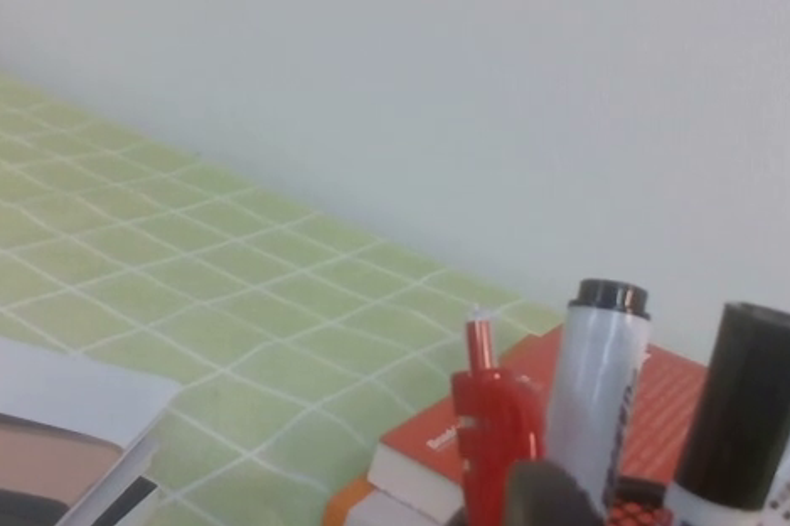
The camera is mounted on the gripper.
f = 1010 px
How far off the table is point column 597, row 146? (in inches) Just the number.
3.4

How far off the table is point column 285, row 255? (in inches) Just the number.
0.0

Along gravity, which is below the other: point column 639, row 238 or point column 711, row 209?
point column 639, row 238

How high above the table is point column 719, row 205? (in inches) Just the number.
3.0

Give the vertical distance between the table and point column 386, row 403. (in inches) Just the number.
0.0

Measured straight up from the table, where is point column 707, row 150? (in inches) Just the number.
3.9

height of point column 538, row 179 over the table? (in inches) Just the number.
2.3

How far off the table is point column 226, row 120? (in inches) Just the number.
1.1

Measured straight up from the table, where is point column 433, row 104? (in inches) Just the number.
3.2

